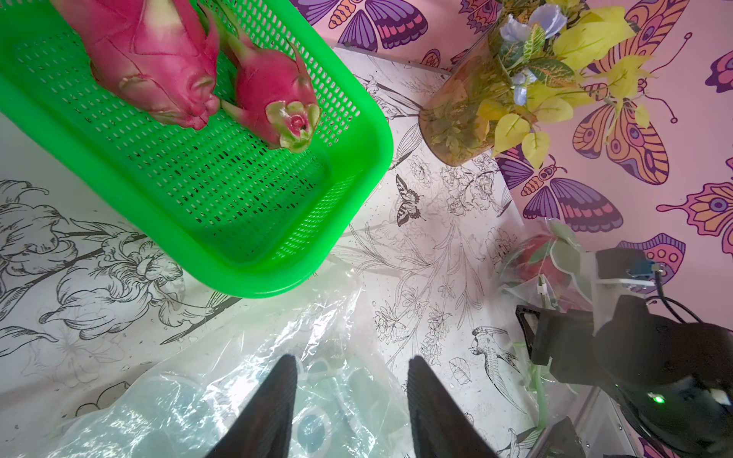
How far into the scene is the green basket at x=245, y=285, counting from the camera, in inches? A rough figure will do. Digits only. 7
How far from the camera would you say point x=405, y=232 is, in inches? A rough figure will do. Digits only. 16
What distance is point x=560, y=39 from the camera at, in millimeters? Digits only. 357
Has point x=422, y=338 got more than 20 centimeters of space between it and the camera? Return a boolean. true
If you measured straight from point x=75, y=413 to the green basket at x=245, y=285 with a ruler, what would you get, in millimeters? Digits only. 157
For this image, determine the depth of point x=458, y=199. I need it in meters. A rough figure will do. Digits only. 0.52
